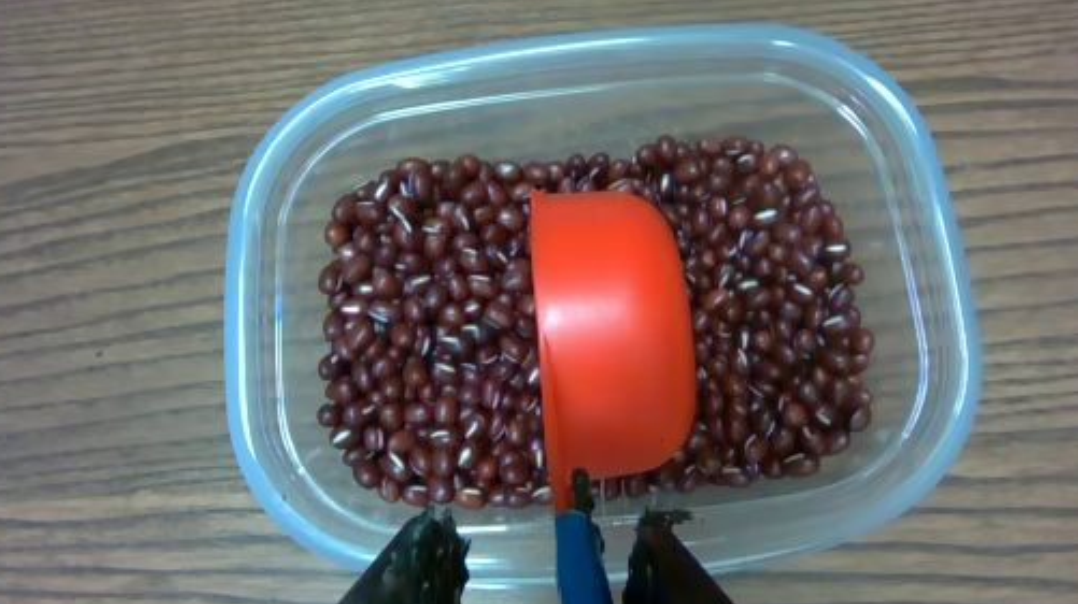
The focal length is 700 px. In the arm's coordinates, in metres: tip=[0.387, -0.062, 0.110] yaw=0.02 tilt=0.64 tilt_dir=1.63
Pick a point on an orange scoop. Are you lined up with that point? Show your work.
Orange scoop: pixel (610, 347)
Where the gripper would land, going straight down: (561, 513)
Gap right in the picture ≈ 0.010 m
Gap up in the picture ≈ 0.033 m
Picture right, in the arm's axes = (cos(yaw), sin(yaw)) = (cos(0.02), sin(0.02)) = (1.000, 0.020)
Picture up, in the arm's axes = (-sin(yaw), cos(yaw)) = (-0.020, 1.000)
Move = gap right * picture right + gap up * picture up = 0.010 * (1.000, 0.020) + 0.033 * (-0.020, 1.000) = (0.009, 0.033) m
New position = tip + move = (0.387, -0.062) + (0.009, 0.033) = (0.396, -0.029) m
Distance to move = sqrt(0.009^2 + 0.033^2) = 0.034 m
Lined up (within 0.02 m)? 0.034 >= 0.02, so no
